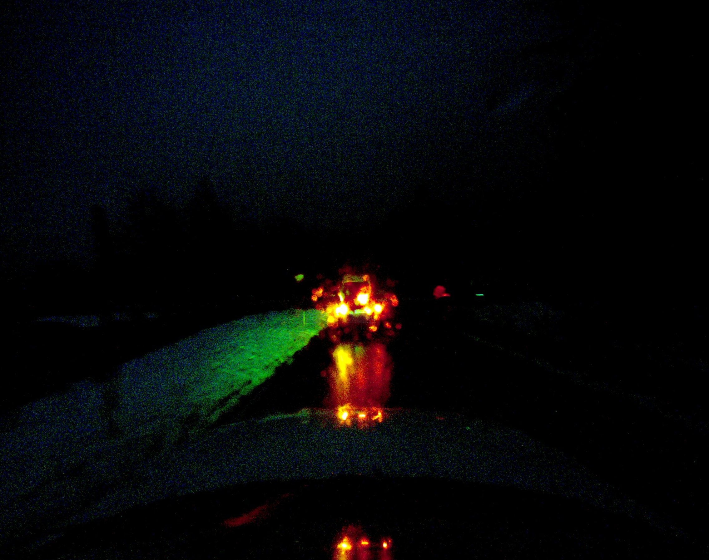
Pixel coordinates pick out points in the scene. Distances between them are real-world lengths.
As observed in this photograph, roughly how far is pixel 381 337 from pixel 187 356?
614 centimetres

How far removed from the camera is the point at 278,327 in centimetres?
1131

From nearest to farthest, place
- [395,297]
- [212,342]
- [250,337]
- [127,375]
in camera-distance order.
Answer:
[127,375] → [212,342] → [250,337] → [395,297]

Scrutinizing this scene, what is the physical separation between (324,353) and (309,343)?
1698 mm

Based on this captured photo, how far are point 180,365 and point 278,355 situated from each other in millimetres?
1964

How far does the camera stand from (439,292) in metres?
30.7

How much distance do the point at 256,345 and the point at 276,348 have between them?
652 millimetres

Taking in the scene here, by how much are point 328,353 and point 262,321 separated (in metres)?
6.58

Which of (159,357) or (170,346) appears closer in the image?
(159,357)

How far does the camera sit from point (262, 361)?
614cm

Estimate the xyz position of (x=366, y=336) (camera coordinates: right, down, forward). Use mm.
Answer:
(442, 1985, 10750)

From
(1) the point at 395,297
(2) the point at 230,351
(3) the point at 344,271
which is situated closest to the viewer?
(2) the point at 230,351

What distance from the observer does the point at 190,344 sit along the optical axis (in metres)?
7.69

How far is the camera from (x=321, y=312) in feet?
64.1

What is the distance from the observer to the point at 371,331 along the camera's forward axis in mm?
11141

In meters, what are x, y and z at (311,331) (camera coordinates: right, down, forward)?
(-1.56, 1.86, 11.01)

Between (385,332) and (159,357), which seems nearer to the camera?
(159,357)

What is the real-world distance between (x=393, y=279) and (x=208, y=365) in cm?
5825

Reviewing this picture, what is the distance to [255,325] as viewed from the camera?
39.6ft

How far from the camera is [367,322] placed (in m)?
11.0

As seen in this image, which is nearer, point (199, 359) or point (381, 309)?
point (199, 359)

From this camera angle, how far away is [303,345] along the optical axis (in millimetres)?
8656

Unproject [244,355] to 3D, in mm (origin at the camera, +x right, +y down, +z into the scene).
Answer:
(-2425, 1627, 6605)
